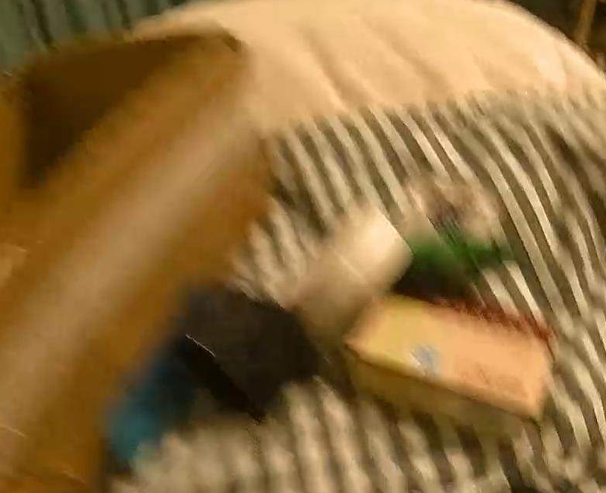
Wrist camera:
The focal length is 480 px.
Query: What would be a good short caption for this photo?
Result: A motion-blurred jumble of items on striped fabric next to a brown box.
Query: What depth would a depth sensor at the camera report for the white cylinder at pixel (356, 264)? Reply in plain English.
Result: About 24.4 centimeters.
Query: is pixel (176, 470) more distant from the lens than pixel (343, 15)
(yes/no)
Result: No
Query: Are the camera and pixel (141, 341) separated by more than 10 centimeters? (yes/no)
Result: Yes
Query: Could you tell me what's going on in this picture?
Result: It's a blurry view of several items lying on dark and white striped fabric, including a pale yellow-orange box, a whitish object, something green and a dark item with blue beside it. A large brown cardboard box takes up the left side, and a plain cream-coloured area lies beyond the stripes.
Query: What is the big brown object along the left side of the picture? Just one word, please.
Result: Box
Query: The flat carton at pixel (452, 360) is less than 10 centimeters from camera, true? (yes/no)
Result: No
